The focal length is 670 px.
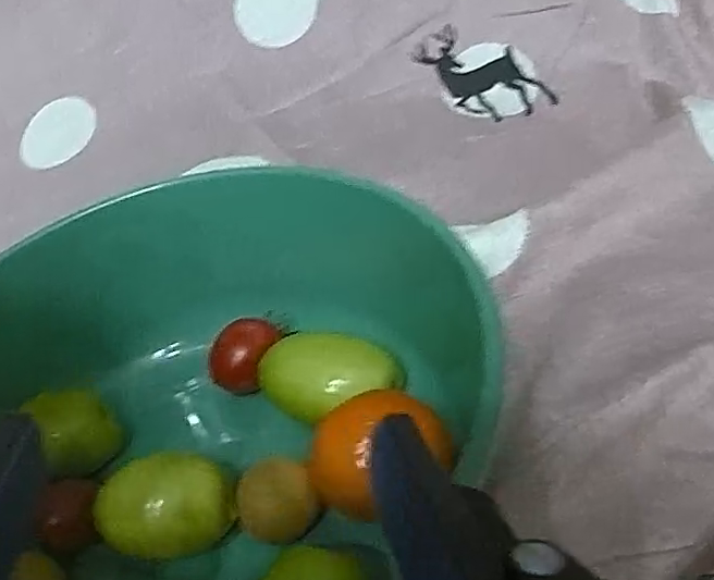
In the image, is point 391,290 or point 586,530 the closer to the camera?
point 586,530

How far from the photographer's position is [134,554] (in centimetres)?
19.5

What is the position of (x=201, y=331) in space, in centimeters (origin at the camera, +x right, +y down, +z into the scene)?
(-6.5, 1.8, 27.6)

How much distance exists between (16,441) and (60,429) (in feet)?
0.470

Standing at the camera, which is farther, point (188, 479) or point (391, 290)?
point (391, 290)

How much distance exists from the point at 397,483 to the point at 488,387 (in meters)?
0.048

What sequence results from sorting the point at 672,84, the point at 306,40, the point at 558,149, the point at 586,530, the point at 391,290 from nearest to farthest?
the point at 586,530
the point at 391,290
the point at 558,149
the point at 672,84
the point at 306,40

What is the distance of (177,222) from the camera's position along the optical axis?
0.258m

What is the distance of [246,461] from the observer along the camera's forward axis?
23.8 centimetres

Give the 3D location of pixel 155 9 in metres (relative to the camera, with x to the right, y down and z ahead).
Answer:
(-0.160, -0.233, 0.498)

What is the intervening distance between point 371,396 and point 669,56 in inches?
14.74

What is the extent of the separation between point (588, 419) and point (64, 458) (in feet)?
0.619

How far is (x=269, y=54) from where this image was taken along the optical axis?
0.487 m

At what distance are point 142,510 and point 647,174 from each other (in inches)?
11.02

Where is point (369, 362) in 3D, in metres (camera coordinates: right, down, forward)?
(0.005, 0.025, 0.226)

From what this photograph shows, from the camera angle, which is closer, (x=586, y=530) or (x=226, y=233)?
(x=586, y=530)

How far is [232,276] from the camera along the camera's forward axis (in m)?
0.267

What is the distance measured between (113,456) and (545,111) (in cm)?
32.8

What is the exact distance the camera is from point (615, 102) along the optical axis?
0.403 metres

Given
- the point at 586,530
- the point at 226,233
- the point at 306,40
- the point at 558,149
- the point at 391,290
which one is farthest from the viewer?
the point at 306,40

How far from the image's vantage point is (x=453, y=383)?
0.208m

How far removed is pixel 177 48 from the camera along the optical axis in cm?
49.6

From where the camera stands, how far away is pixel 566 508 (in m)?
0.197
